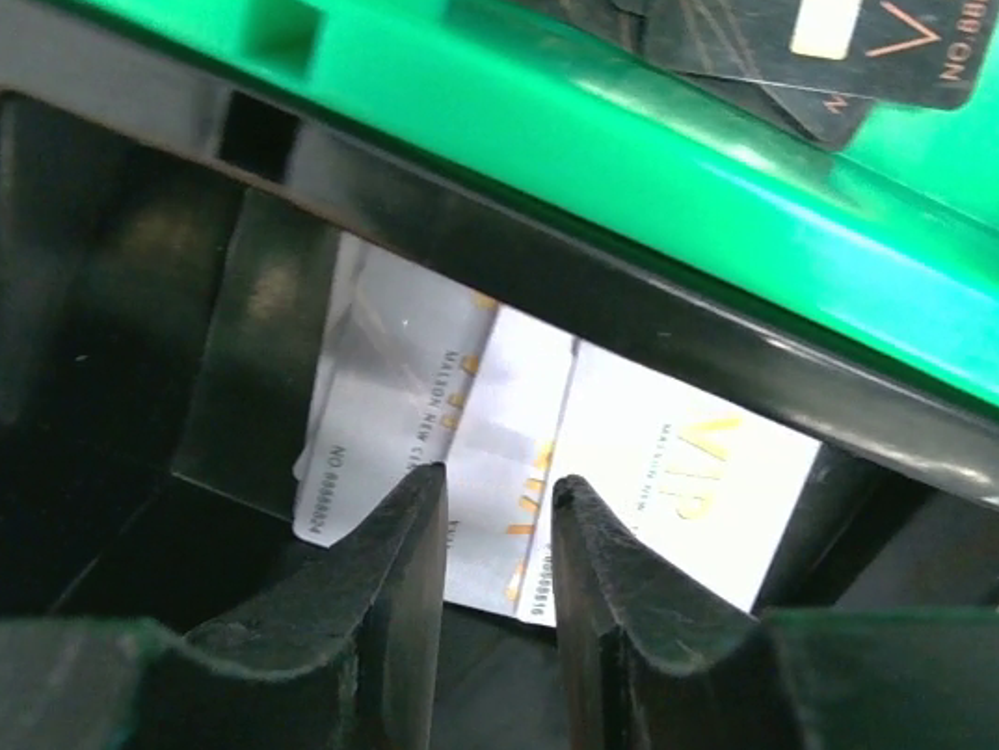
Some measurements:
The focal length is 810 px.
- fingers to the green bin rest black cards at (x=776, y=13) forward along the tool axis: 1.8 in
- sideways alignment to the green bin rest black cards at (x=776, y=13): right 1.8 in
